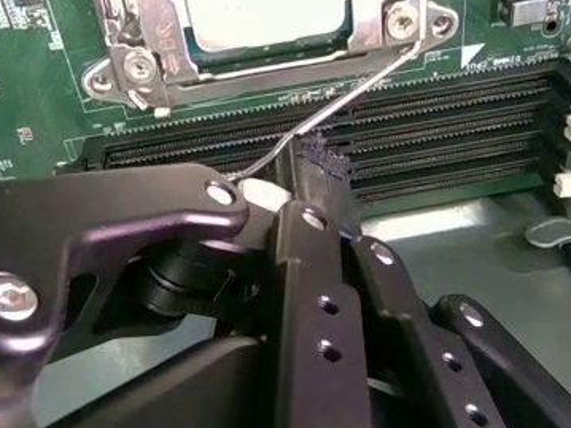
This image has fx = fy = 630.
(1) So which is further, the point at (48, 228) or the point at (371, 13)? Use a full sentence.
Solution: When the point at (48, 228) and the point at (371, 13) are compared by camera distance, the farther is the point at (371, 13).
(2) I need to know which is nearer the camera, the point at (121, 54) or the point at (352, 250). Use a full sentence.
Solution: Between the point at (121, 54) and the point at (352, 250), the one closer to the camera is the point at (352, 250).
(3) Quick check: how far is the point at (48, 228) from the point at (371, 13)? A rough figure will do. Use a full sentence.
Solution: The point at (48, 228) and the point at (371, 13) are 0.11 m apart.
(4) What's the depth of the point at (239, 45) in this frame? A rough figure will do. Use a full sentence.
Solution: The distance from the camera to the point at (239, 45) is 0.16 m.
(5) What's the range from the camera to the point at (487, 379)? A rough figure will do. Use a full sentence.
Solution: The point at (487, 379) has a depth from the camera of 0.11 m.
